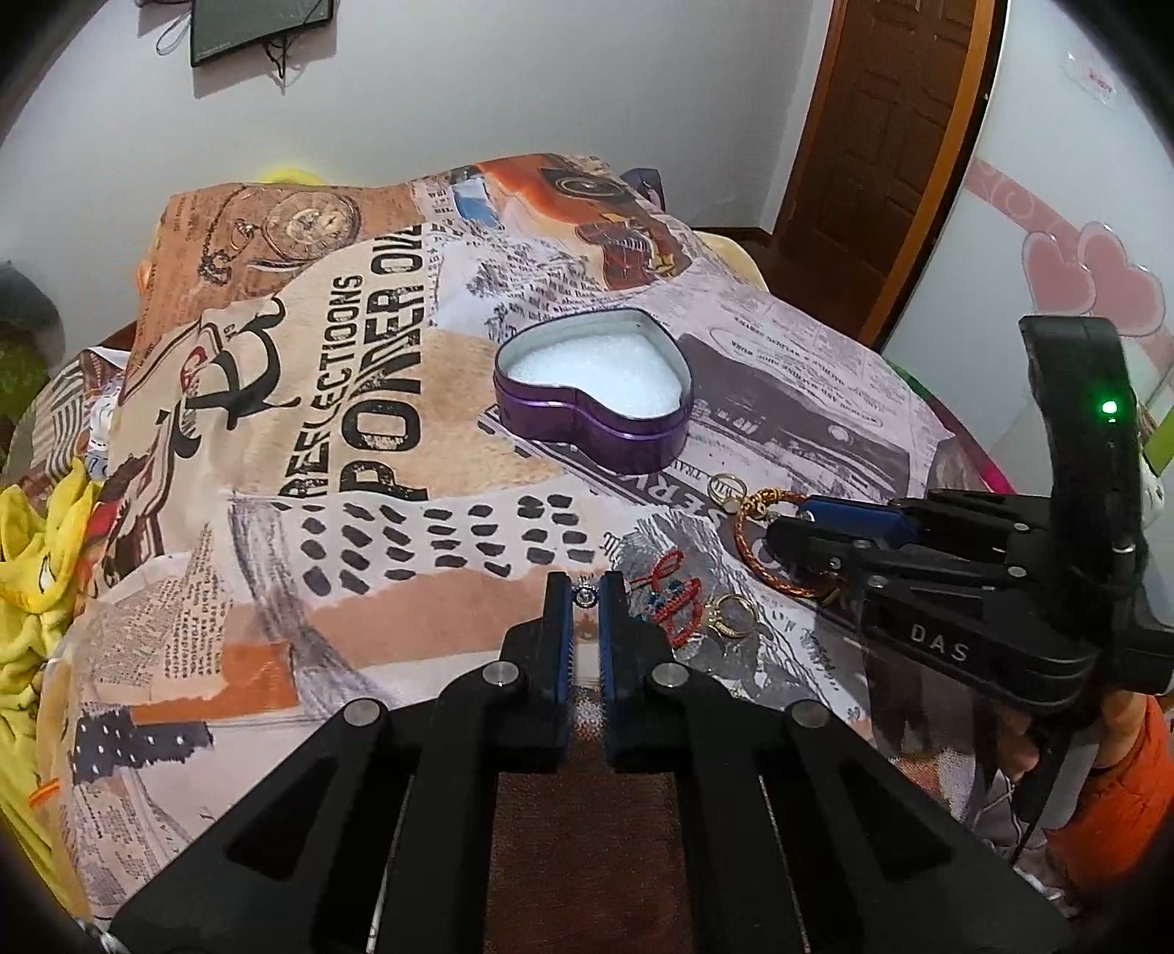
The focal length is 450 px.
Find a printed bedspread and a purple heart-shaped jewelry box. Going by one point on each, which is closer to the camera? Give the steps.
Printed bedspread: at (320, 521), depth: about 14.6 cm
Purple heart-shaped jewelry box: at (536, 412), depth: about 20.9 cm
Comparison: 14.6 < 20.9
Closer: printed bedspread
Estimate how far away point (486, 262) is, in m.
0.30
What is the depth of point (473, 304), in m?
0.26
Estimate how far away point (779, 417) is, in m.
0.24
